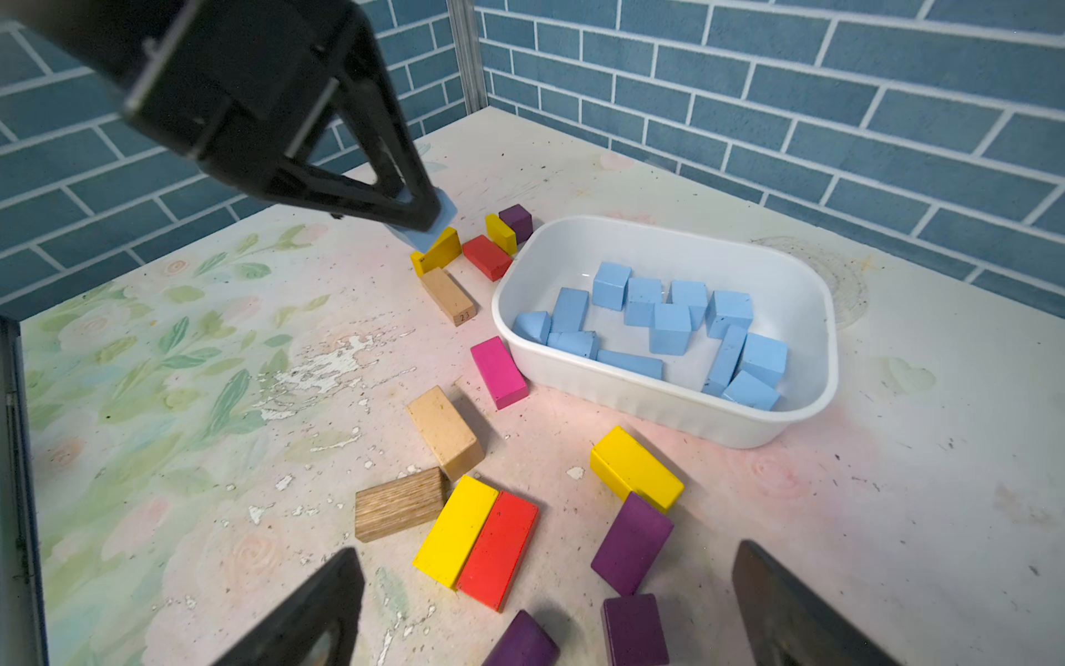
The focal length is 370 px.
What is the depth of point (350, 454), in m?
0.299
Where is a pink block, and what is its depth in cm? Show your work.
Position in the image: (505, 382)
Opposite edges: (485, 341), (515, 402)
Size in pixels = √((515 - 485)² + (402 - 341)²) = 68 px
True size ≈ 6.2 cm
Depth = focal length · true size / size in pixels = 370 · 6.2 / 68 = 33.7 cm
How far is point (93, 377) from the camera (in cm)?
36.3
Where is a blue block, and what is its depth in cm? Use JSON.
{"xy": [730, 311], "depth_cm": 32.8}
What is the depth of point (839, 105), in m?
0.390
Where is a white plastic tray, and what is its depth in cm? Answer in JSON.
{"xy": [559, 257], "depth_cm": 39.1}
